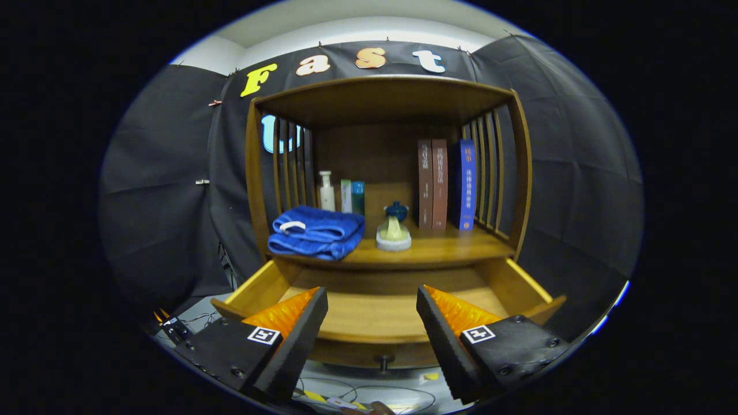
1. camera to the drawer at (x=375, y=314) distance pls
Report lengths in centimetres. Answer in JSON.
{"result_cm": 31.8}
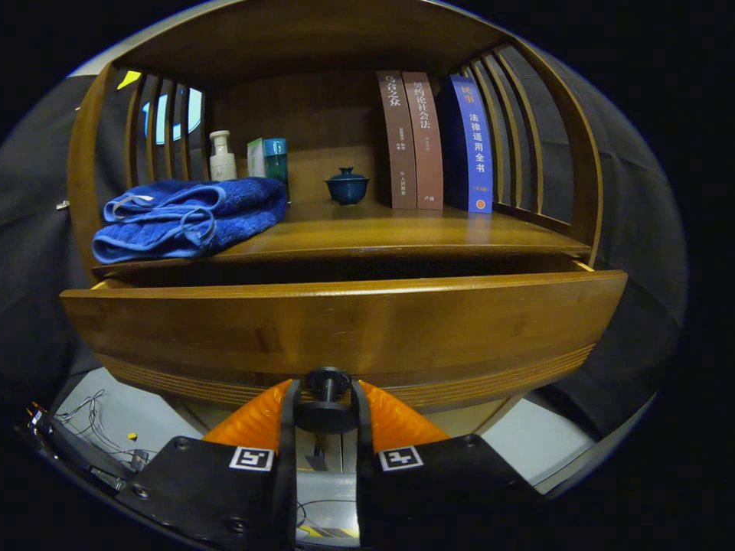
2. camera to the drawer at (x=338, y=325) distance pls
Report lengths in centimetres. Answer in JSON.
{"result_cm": 12.6}
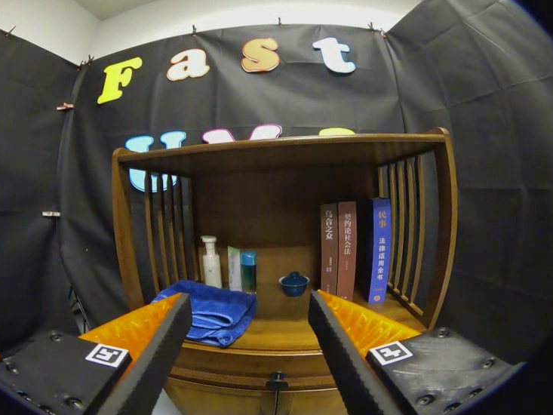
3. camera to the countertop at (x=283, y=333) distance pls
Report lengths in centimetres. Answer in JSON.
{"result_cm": 41.2}
